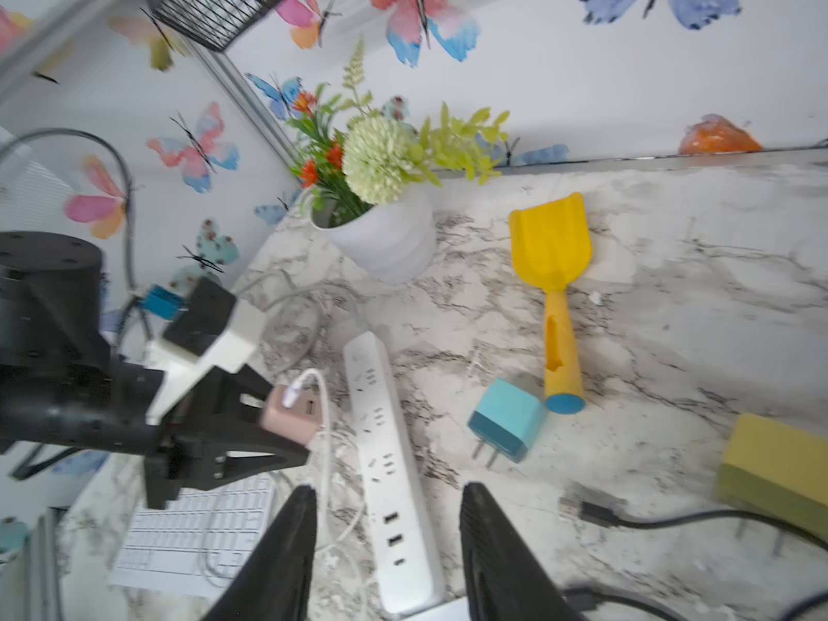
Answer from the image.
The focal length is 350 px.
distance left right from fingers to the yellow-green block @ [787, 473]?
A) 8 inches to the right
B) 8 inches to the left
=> A)
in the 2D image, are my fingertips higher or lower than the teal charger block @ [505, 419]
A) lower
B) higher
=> A)
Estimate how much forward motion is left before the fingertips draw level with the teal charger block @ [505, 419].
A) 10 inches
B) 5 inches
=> B)
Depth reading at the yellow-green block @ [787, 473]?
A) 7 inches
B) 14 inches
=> A)
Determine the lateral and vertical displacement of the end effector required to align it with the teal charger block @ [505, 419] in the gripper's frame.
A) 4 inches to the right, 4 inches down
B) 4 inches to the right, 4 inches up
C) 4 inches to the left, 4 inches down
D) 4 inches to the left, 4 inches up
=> A)
